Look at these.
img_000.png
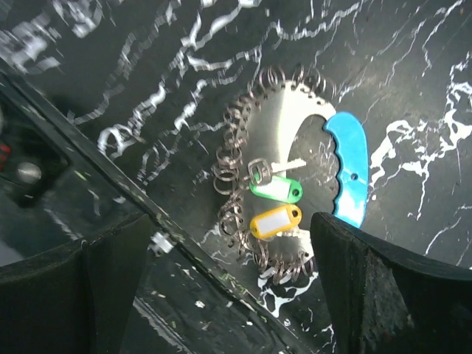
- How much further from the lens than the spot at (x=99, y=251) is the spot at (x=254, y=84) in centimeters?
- 18 cm
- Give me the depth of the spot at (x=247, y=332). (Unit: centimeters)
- 28 cm
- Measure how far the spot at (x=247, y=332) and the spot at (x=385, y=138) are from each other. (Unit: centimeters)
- 22 cm
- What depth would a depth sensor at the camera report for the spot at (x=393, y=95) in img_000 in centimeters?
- 26 cm
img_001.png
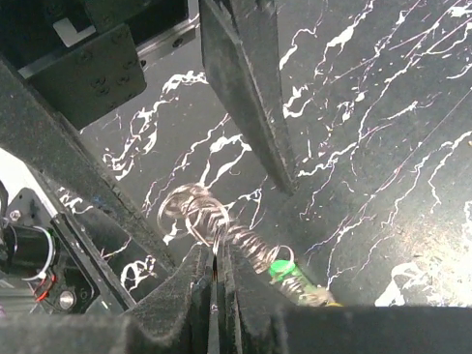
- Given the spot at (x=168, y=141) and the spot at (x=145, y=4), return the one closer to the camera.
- the spot at (x=145, y=4)
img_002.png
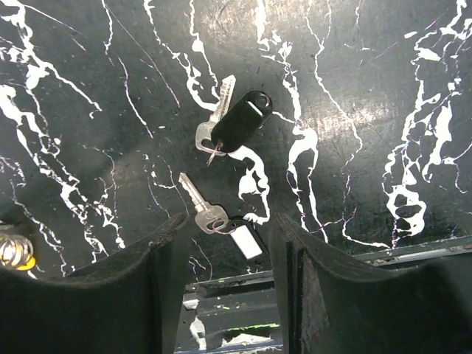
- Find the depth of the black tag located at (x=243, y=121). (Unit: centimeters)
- 19 cm
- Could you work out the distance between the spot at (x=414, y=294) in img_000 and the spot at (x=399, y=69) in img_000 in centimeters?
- 26 cm
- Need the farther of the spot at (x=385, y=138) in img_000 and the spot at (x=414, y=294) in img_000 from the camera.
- the spot at (x=385, y=138) in img_000
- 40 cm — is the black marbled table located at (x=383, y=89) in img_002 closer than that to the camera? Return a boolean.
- true
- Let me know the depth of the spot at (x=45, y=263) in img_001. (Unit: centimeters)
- 43 cm
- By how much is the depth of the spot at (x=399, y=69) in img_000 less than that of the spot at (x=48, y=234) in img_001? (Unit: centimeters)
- 18 cm
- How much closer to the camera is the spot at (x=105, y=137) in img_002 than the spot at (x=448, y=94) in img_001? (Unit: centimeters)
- 13 cm
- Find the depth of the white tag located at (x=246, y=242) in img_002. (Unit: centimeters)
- 22 cm
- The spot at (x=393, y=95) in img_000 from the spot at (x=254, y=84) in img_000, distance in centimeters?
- 13 cm
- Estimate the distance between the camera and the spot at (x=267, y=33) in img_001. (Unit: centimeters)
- 13 cm
